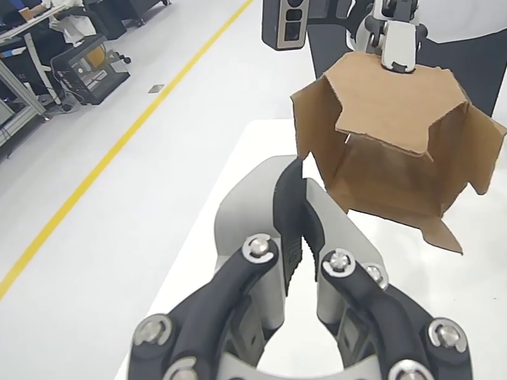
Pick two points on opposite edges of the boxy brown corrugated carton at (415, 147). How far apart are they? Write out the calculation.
Real size ≈ 10.7 cm
Opposite edges: (292, 98), (490, 177)
Apparent size = sqrt((490 - 292)^2 + (177 - 98)^2) = 213 px
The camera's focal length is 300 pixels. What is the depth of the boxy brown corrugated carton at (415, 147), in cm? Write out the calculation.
Distance = focal length * real size / apparent size = 300 * 10.7 / 213 = 15.1 cm
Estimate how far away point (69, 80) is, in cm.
243.1
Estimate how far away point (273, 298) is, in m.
0.088
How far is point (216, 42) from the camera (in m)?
2.930
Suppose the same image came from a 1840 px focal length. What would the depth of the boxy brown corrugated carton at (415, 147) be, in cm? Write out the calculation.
Distance = focal length * real size / apparent size = 1840 * 10.7 / 213 = 92.4 cm
